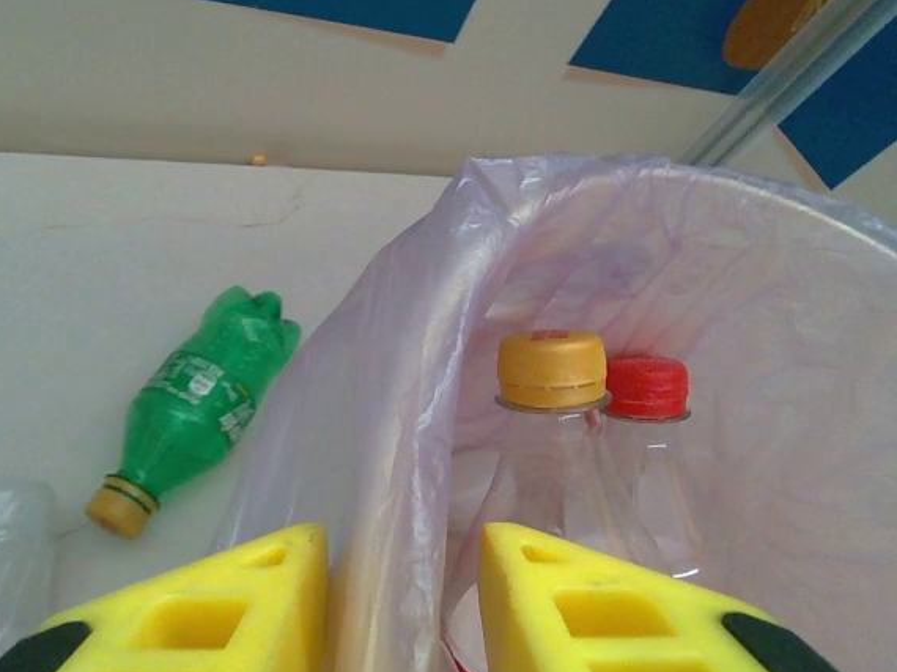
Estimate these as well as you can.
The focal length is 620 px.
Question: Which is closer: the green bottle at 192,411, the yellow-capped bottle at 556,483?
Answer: the yellow-capped bottle

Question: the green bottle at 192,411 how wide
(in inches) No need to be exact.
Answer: 2 inches

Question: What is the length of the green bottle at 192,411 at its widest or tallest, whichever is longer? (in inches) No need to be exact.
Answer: 6 inches

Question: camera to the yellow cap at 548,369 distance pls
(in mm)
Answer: 174 millimetres

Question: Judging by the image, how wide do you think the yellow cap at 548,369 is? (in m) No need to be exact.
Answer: 0.03 metres

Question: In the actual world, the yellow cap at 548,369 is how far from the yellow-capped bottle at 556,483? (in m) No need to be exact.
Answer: 0.04 metres

